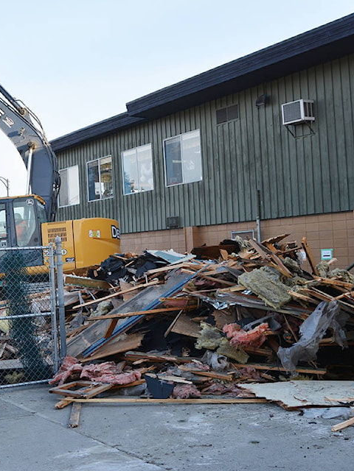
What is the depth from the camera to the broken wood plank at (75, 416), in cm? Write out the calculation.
Opposite edges: (77, 402), (73, 428)
Physical size across the view ~ 29.0 cm
Apparent size = sqrt((77 - 73)**2 + (428 - 402)**2) = 26 px
Focal length ~ 610 px
Distance from the camera = focal length * physical size / apparent size = 610 * 29.0 / 26 = 680.4 cm
